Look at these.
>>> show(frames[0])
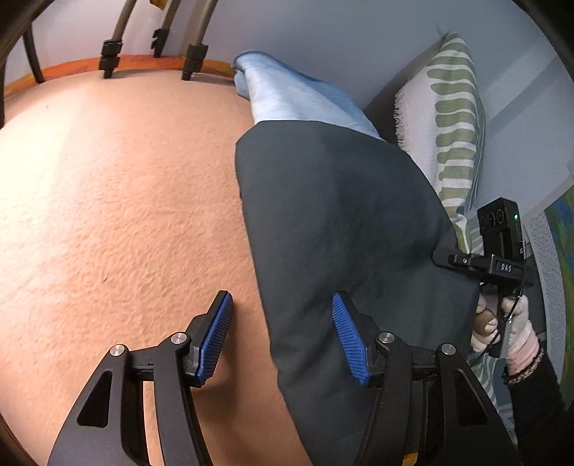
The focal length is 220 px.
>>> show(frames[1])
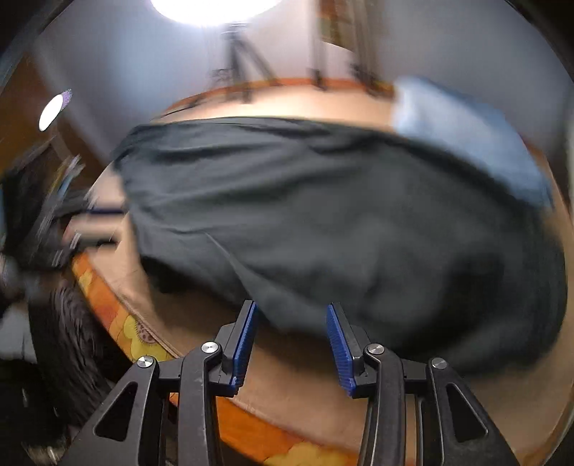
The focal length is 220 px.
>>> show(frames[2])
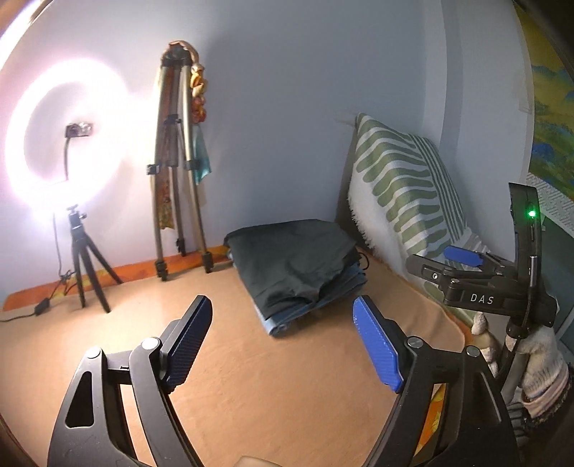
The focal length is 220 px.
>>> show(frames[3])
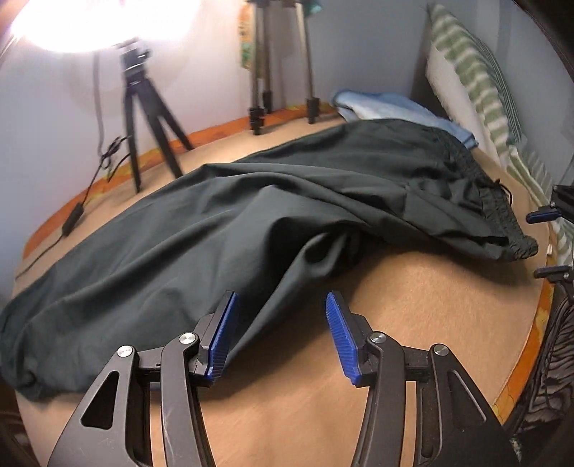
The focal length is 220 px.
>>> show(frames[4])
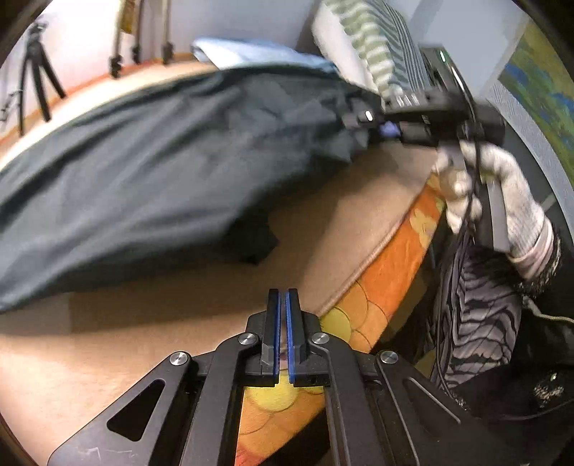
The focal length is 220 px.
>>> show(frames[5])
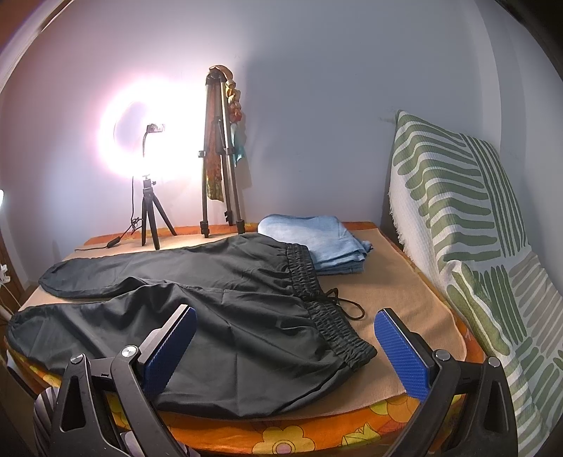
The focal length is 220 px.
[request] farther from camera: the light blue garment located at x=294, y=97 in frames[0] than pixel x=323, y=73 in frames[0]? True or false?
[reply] false
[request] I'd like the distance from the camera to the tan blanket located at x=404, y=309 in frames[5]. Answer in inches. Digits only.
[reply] 14
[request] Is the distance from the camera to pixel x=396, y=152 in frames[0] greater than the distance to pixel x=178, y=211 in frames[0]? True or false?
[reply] true
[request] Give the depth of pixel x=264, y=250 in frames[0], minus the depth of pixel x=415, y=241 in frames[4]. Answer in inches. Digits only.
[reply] -4
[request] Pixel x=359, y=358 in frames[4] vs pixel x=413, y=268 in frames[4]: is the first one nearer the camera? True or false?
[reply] true
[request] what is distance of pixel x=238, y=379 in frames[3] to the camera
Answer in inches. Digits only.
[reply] 6
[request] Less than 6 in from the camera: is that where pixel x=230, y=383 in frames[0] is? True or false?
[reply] true
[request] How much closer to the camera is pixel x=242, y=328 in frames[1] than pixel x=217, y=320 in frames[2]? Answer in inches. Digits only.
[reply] 11
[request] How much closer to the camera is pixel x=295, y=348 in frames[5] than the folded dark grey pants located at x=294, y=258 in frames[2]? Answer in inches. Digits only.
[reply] 6
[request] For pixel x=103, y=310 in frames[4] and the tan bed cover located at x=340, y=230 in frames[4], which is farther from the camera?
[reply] tan bed cover located at x=340, y=230 in frames[4]
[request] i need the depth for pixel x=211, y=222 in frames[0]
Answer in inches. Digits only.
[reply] 6
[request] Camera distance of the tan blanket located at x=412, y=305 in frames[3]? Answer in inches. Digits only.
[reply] 7
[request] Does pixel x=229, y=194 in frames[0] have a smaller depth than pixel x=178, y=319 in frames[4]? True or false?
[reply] false
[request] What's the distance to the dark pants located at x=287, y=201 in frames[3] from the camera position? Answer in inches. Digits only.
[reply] 7
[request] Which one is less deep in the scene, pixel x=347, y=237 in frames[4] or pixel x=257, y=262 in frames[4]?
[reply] pixel x=257, y=262 in frames[4]
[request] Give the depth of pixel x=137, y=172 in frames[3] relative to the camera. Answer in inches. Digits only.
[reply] 10
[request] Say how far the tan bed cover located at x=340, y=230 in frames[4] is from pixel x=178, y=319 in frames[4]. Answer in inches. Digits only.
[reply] 6
